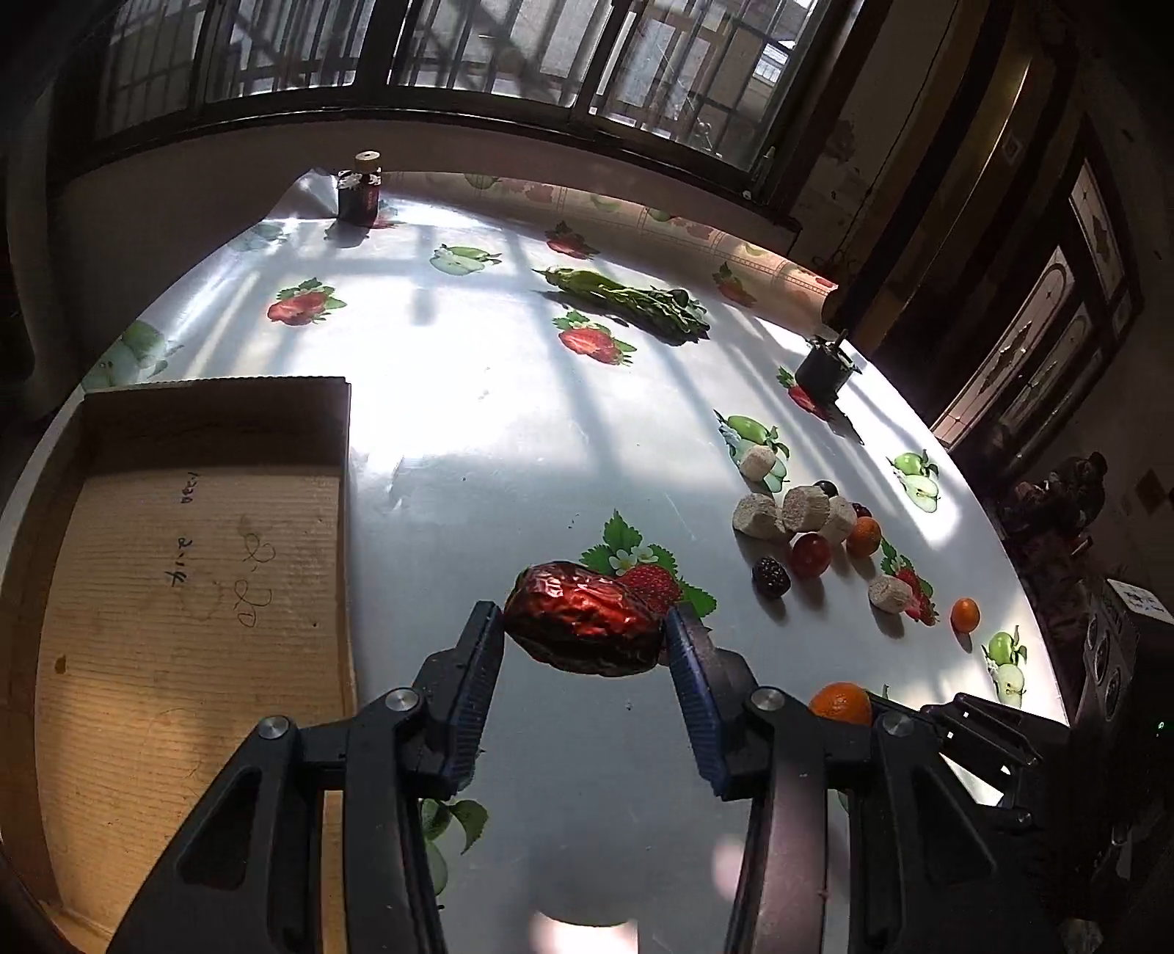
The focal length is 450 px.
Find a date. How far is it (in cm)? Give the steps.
Pixel: (582, 621)
Edges: (510, 594), (659, 651)
Apparent size = sqrt((659 - 510)^2 + (651 - 594)^2) = 160 px
Physical size ≈ 4.3 cm
Distance from the camera = focal length * physical size / apparent size = 450 * 4.3 / 160 = 12.1 cm
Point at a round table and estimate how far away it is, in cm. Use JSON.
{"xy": [513, 439], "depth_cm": 28.0}
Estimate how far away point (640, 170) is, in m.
1.005
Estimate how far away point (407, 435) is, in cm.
25.6
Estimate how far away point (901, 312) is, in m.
1.059
